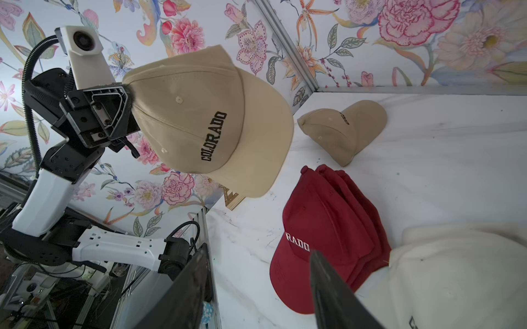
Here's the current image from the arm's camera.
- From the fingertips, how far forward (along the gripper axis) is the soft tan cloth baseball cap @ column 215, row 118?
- 0.155 m.
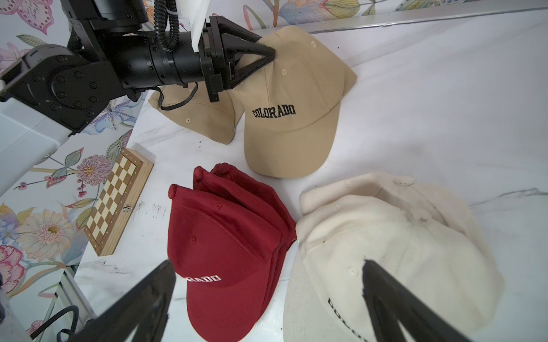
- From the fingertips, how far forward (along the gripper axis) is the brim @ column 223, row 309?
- 0.098 m.
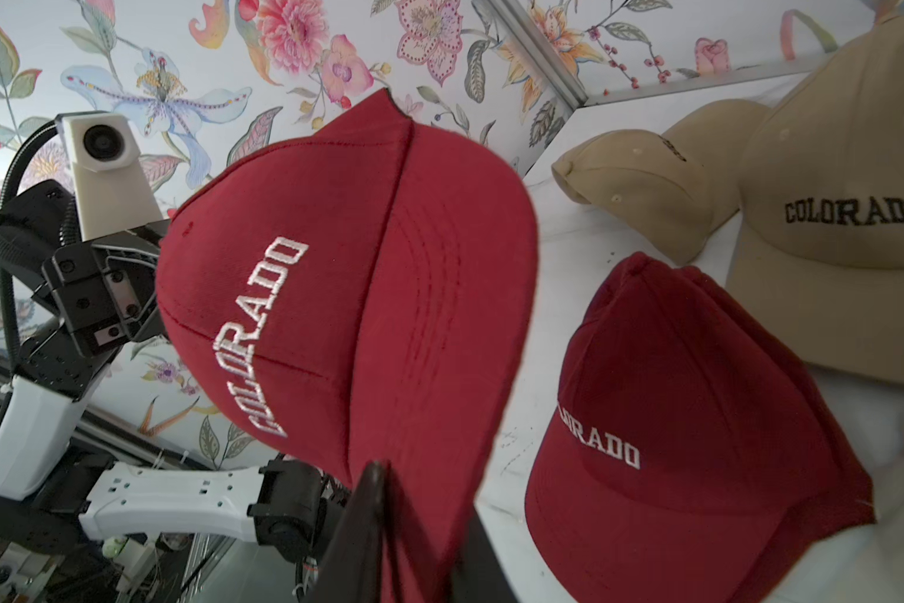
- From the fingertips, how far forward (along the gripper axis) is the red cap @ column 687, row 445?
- 0.106 m.
